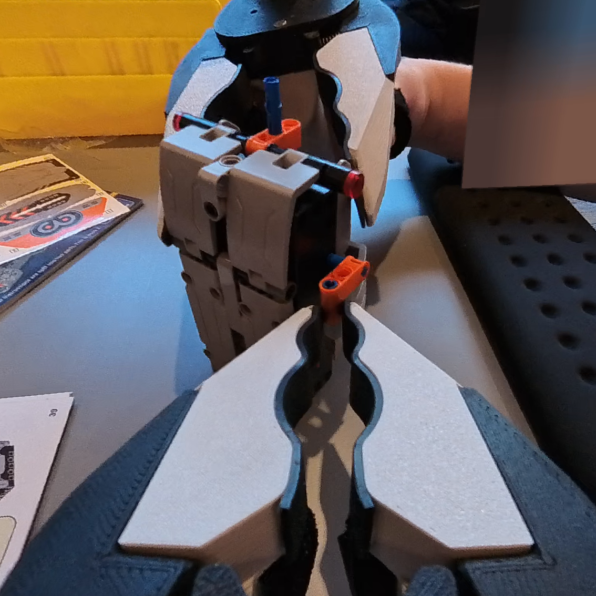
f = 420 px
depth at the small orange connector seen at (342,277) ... 14.7 centimetres.
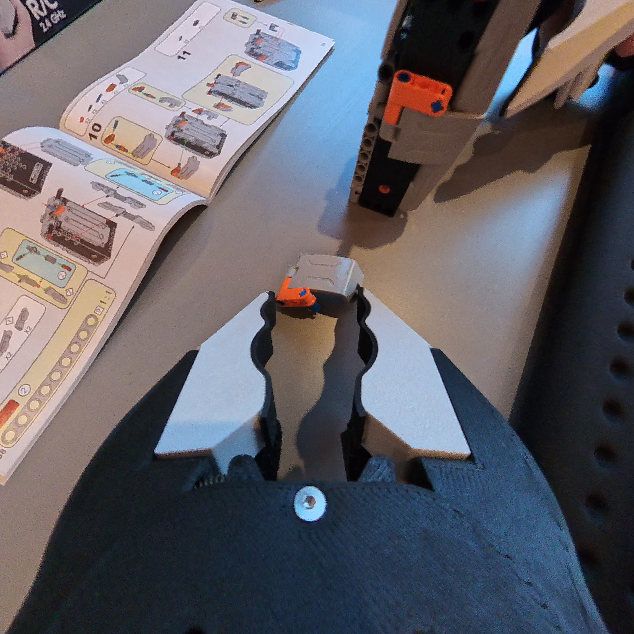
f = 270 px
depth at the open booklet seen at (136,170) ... 17.6 centimetres.
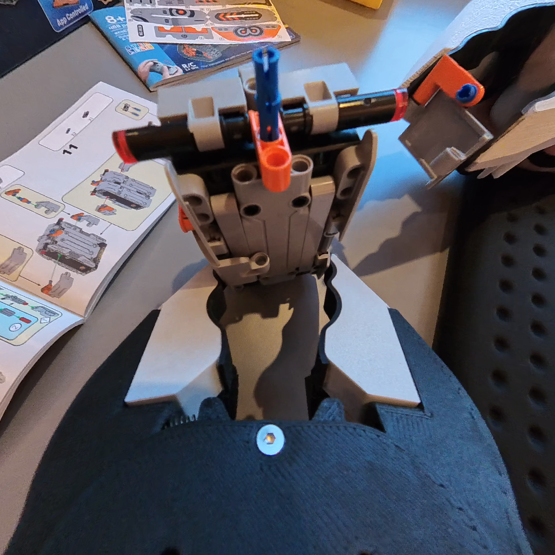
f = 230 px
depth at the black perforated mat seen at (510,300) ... 16.0 centimetres.
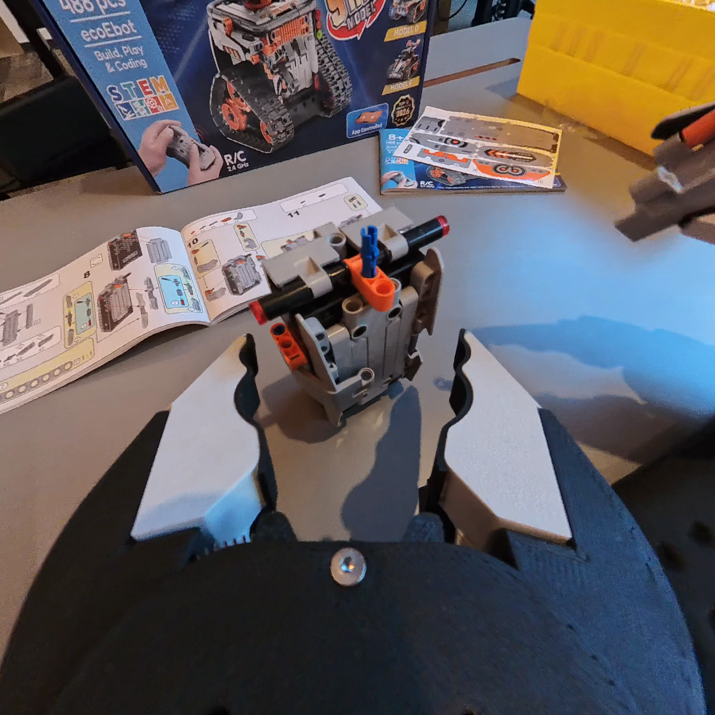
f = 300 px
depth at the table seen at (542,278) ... 24.4 centimetres.
